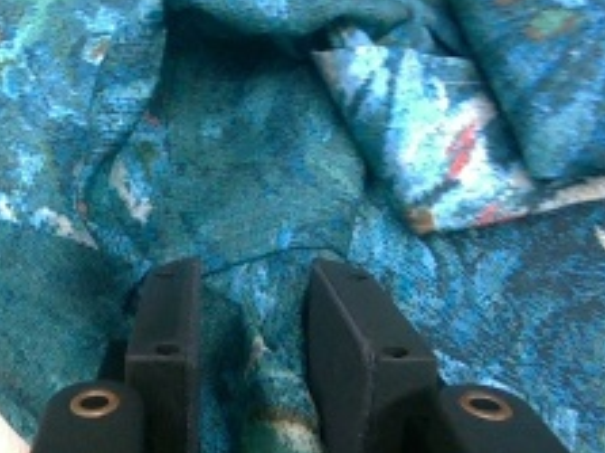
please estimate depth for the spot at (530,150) 10.7 cm
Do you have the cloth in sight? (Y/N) Y
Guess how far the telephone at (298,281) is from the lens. I don't see the telephone anywhere in the frame.
